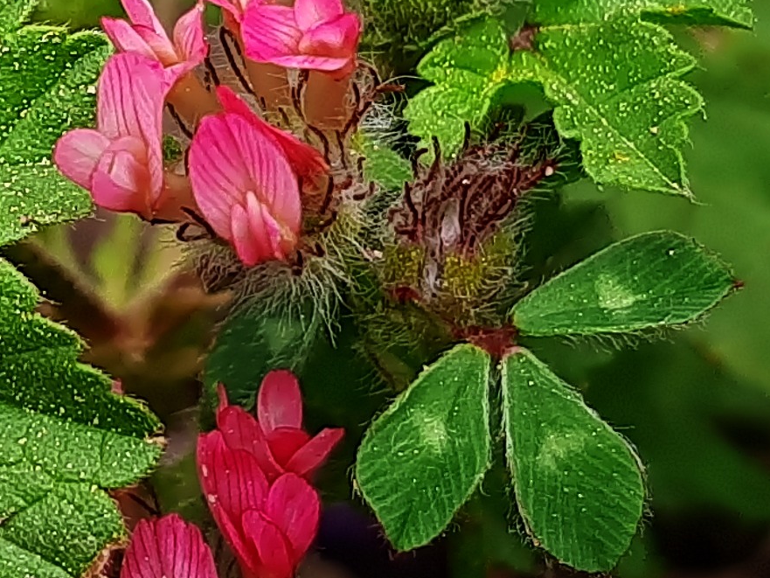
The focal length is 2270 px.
(1) Where along the depth axis is the green leaflet near column 594, row 62, counting from the camera in inches? Round it.
Solution: 4 in
(2) Find the distance between the flower cluster near column 212, row 112 and the camera. Answer in inches. Round it.
Solution: 4 in
(3) Checking: how far is the point at column 606, row 107 from my camera right now in inches? Round it.
Solution: 4 in
(4) Guess how far the point at column 243, row 77 is from the lens. Answer in inches. Round it.
Solution: 4 in
(5) What's the depth of the point at column 350, row 178 in this frame in inches? Round it.
Solution: 4 in
(6) Distance of the point at column 496, row 400 from the lens in inches? Round it.
Solution: 4 in
